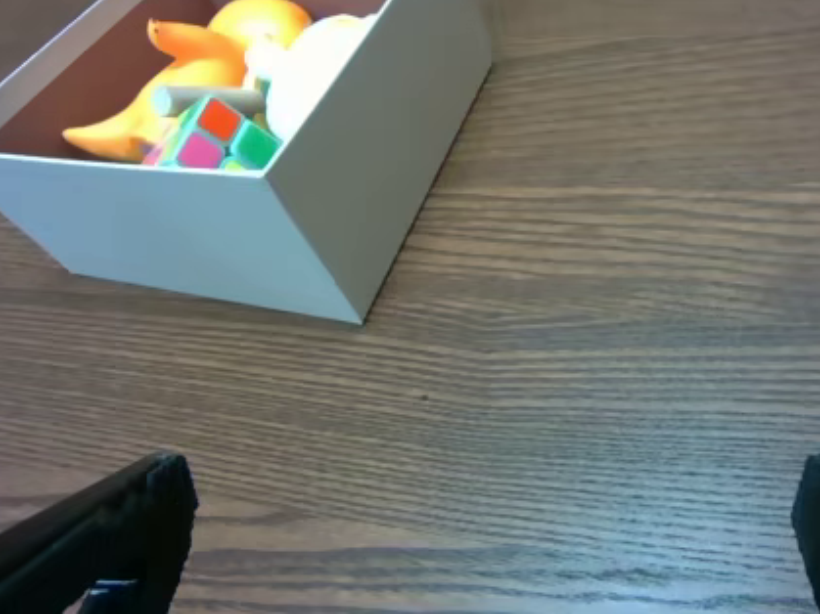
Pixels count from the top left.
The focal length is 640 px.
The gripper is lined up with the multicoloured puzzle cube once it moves 11.8 centimeters to the left and 0.4 centimeters up.
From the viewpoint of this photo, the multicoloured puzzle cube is 27.2 centimeters away.
